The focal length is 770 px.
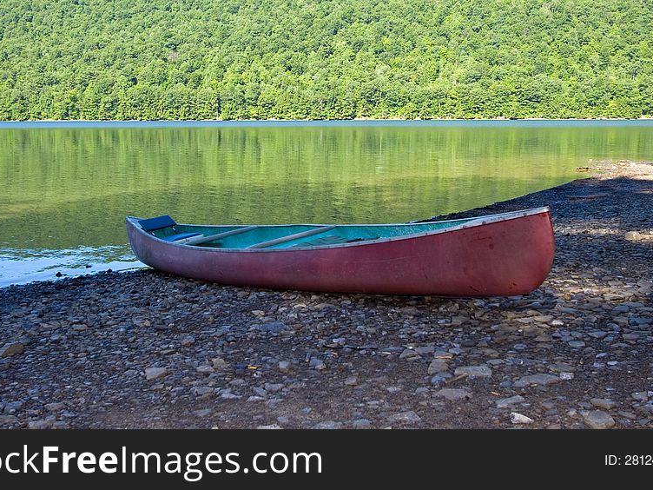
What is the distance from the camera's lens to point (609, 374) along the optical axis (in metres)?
7.21

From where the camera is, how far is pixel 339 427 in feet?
20.8

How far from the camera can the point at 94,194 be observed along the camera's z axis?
29695mm

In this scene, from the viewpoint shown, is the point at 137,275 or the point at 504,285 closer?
the point at 504,285

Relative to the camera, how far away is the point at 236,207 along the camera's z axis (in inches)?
1033

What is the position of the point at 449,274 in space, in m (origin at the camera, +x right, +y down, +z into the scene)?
(1.50, 0.37, 9.41)

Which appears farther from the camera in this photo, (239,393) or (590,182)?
(590,182)

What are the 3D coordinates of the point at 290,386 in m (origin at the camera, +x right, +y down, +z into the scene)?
(-0.35, 1.35, 7.37)

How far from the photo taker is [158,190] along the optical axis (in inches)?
1239

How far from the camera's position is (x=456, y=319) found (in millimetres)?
9341

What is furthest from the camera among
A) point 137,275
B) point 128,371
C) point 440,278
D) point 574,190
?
point 574,190

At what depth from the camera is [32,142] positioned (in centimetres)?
7465

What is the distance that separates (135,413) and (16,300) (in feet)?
20.8

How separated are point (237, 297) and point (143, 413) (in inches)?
172

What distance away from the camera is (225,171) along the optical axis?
40.5 m

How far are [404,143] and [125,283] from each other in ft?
196

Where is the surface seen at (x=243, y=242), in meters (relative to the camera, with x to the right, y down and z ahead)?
(-1.48, -0.04, 13.69)

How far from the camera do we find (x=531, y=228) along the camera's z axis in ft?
28.8

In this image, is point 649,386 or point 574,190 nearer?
point 649,386

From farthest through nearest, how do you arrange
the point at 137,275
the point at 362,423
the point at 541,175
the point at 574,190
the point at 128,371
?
1. the point at 541,175
2. the point at 574,190
3. the point at 137,275
4. the point at 128,371
5. the point at 362,423

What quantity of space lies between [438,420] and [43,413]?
3533mm

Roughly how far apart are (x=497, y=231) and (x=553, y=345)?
4.89 feet

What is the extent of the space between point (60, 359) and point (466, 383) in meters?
4.54
